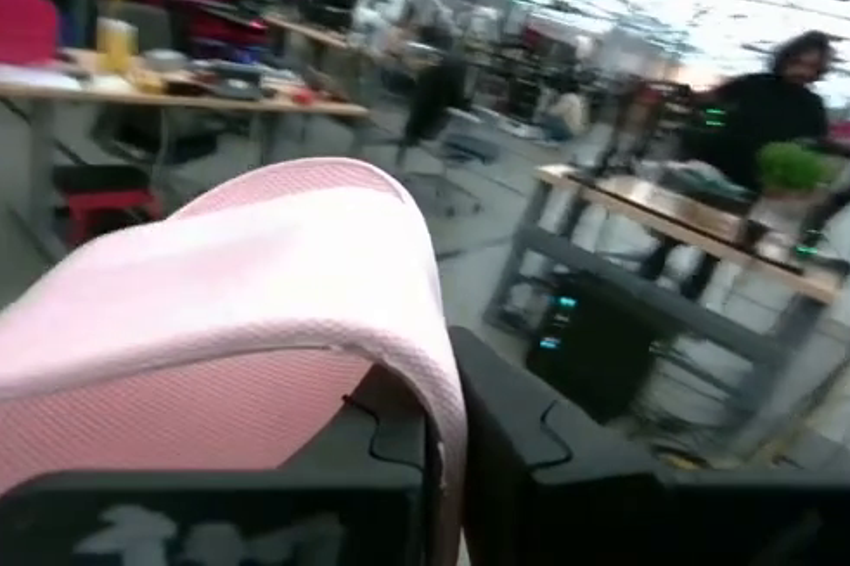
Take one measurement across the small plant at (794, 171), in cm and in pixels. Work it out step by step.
Physical size ≈ 20.3 cm
Edge pixels: (794, 142), (794, 194)
Size in the image = 194 - 142 = 52 px
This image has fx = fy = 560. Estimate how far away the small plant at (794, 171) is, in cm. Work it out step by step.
Depth = focal length * physical size / size in the image = 560 * 20.3 / 52 = 218.6 cm
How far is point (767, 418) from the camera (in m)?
2.326
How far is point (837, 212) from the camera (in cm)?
222.4
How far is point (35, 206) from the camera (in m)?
2.320
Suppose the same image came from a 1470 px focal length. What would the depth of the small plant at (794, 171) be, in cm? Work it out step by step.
Depth = focal length * physical size / size in the image = 1470 * 20.3 / 52 = 573.9 cm
